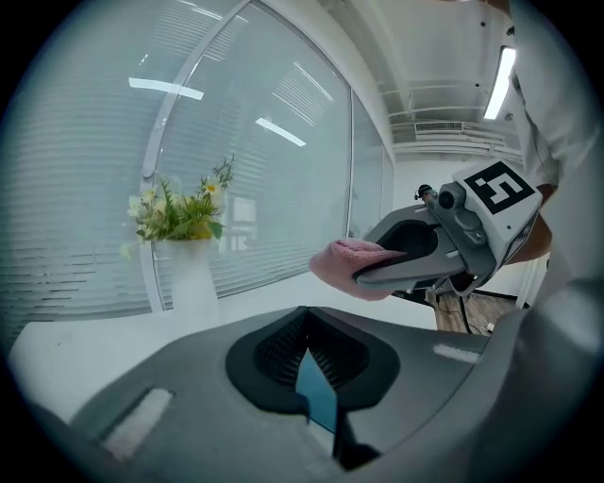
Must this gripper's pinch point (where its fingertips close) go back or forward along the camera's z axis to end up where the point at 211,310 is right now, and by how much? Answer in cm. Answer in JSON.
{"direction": "forward", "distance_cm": 12.9}

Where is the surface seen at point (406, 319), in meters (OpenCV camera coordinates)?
(0.359, 0.275, 0.388)

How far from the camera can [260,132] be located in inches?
18.34

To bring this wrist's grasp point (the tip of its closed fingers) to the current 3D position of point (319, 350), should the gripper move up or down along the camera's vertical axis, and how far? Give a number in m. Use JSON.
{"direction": "down", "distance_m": 0.026}

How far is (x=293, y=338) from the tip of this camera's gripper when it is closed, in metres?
0.032

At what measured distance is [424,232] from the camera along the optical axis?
0.129 meters

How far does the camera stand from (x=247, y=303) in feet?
1.443

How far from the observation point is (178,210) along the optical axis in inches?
6.94

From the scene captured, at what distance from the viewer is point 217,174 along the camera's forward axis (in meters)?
0.203

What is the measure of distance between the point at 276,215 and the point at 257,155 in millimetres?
252

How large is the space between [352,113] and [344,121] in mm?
229

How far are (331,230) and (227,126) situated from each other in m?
0.778

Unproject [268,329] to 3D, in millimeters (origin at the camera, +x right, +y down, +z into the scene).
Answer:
(-19, 52, 72)

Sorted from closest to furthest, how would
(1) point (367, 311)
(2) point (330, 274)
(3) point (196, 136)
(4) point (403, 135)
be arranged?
(2) point (330, 274) < (3) point (196, 136) < (1) point (367, 311) < (4) point (403, 135)

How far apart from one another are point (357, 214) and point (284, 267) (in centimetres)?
86.0

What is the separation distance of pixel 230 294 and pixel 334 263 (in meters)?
0.477

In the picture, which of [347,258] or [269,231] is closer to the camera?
[347,258]

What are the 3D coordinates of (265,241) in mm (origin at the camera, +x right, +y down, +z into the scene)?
(-147, 10, 569)

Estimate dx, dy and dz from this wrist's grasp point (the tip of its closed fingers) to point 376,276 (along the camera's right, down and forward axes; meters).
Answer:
(0.059, -0.020, 0.008)

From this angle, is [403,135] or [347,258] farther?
[403,135]

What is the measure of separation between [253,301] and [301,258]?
0.350 meters

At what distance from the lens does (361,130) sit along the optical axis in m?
1.131

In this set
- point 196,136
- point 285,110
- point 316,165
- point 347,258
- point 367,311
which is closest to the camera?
point 347,258

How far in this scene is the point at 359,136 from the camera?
3.589 feet

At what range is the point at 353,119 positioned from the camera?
989 millimetres

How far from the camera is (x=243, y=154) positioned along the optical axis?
437 mm
